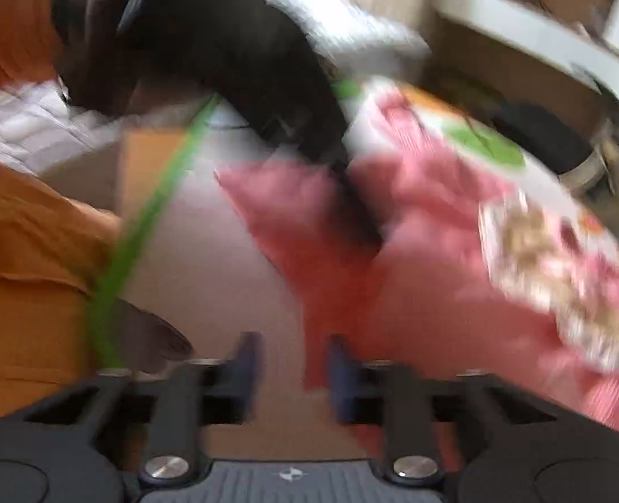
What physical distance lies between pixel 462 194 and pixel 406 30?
4.185ft

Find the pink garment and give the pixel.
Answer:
(479, 270)

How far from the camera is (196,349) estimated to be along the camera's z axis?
9.10 inches

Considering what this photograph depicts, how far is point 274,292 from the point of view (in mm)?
279

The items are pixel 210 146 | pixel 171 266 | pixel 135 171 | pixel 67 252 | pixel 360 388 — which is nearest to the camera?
pixel 360 388

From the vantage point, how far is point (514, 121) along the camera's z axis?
1.082 m

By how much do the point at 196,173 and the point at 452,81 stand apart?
1707 millimetres

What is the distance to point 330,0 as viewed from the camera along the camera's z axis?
1463 mm

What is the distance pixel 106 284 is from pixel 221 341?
80 millimetres

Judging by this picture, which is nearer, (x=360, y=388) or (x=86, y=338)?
(x=360, y=388)

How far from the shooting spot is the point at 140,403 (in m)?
0.079

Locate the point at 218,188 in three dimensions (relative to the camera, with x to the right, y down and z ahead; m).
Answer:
(-0.077, -0.054, 0.353)

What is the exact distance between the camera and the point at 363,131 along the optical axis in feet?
1.674

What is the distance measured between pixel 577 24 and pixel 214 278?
2126 millimetres

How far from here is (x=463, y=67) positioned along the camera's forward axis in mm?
1807

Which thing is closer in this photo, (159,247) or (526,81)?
(159,247)

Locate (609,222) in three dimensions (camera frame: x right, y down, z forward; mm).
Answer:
(1011, -93, 1169)

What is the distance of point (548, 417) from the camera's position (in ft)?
0.225
